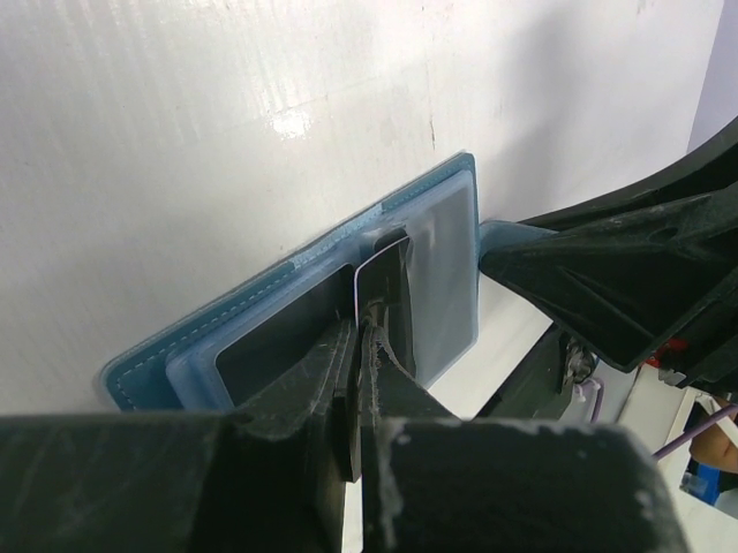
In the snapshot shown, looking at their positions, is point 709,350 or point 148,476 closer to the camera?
point 148,476

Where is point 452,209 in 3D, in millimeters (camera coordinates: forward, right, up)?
(184, 32, 29)

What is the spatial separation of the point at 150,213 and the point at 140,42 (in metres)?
0.036

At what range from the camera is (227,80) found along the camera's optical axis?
4.24 inches

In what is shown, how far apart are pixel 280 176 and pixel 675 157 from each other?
0.549 m

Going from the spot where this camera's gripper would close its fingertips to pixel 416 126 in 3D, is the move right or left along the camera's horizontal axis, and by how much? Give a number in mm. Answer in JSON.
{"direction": "right", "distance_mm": 20}

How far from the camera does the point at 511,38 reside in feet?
0.631

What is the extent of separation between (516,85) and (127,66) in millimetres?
170

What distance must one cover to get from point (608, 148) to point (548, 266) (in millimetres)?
183

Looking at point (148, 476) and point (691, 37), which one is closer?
point (148, 476)

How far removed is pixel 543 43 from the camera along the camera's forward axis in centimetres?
21.3

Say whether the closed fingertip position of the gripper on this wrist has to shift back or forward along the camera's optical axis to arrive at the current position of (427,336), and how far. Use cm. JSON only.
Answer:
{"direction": "forward", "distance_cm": 4.6}

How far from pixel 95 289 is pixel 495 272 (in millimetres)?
169

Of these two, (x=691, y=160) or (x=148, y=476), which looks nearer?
(x=148, y=476)

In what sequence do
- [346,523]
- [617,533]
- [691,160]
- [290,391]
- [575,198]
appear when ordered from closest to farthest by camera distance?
[617,533]
[290,391]
[346,523]
[691,160]
[575,198]

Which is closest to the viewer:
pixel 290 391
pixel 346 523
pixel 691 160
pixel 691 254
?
pixel 290 391

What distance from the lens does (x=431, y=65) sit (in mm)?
160

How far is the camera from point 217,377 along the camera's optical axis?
118 millimetres

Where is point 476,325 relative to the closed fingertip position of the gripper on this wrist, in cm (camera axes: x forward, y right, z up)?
(8.2, 5.7, -0.7)

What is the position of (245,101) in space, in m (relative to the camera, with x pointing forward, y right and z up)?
(0.113, -0.032, 0.045)

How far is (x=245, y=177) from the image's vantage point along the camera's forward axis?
11.9cm

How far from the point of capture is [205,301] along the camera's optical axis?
12.1 centimetres

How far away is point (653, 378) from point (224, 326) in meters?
0.906

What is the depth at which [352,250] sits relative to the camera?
15.0 cm

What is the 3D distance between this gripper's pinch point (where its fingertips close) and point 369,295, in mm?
12

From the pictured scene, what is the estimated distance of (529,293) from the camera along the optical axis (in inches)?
8.45

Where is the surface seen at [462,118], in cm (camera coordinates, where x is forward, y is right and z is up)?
(18.4, 3.6, 6.6)
